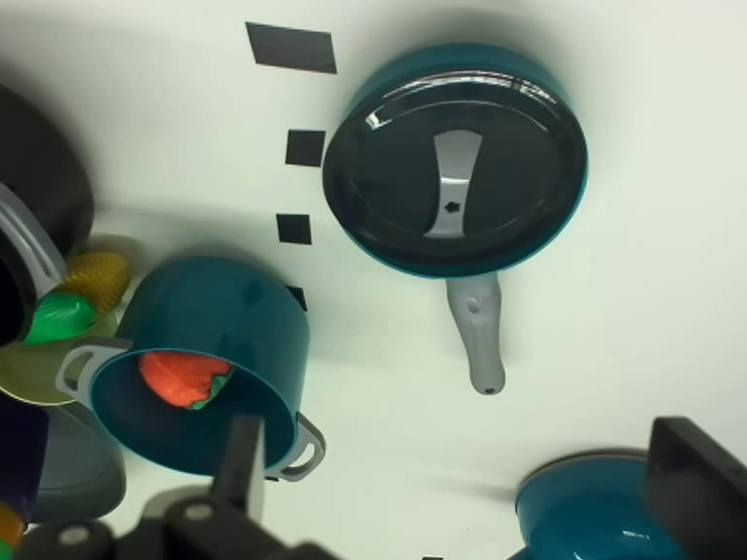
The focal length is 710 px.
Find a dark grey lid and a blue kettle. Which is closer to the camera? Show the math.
Dark grey lid: pixel (393, 195), depth ≈ 33.0 cm
Blue kettle: pixel (583, 513), depth ≈ 46.8 cm
Compare the depths: 33.0 < 46.8
Closer to the camera: dark grey lid
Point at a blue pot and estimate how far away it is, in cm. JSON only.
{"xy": [234, 315], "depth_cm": 36.6}
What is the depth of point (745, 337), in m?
0.405
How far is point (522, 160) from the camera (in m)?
0.309
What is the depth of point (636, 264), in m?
0.376
